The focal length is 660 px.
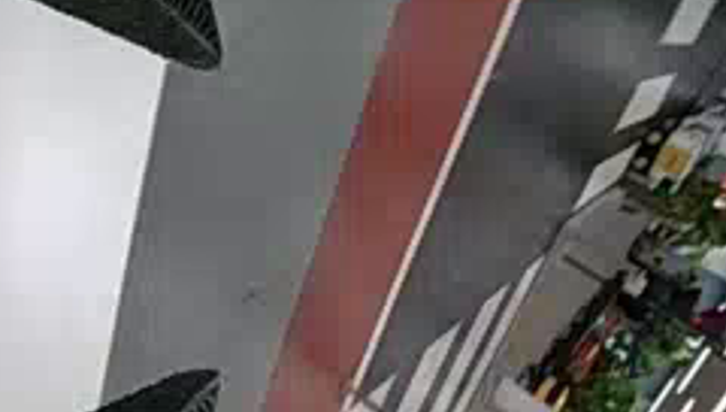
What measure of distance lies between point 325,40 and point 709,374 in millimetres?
10032

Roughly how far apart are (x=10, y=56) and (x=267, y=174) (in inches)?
66.34

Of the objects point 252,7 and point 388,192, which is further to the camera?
point 388,192

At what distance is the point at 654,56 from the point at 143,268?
18.437ft

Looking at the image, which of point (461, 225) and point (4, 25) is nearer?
point (4, 25)

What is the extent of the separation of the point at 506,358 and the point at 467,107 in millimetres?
5443

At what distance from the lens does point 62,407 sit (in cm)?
50.1

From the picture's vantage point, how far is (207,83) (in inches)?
64.21

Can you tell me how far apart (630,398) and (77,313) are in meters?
11.619

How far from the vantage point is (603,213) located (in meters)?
7.923

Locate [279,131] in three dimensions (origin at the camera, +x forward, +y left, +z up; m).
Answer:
(1.954, 0.227, 0.213)

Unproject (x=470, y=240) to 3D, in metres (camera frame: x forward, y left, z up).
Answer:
(4.176, -0.702, -0.224)

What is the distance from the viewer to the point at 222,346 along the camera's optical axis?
234.3 cm

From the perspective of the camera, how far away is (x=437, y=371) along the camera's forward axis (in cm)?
527.3

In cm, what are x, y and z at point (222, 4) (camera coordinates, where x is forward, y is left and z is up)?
(153.4, 30.3, 44.8)

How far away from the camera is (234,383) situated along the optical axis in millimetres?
2556

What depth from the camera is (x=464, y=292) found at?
4.718 metres

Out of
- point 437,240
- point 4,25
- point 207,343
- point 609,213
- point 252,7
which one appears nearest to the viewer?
point 4,25

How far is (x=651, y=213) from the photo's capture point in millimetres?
8077

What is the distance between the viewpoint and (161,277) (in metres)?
1.880

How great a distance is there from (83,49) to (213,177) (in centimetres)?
149.0

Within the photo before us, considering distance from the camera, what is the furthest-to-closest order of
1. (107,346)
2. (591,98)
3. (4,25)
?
(591,98) → (107,346) → (4,25)

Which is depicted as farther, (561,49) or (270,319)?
(561,49)
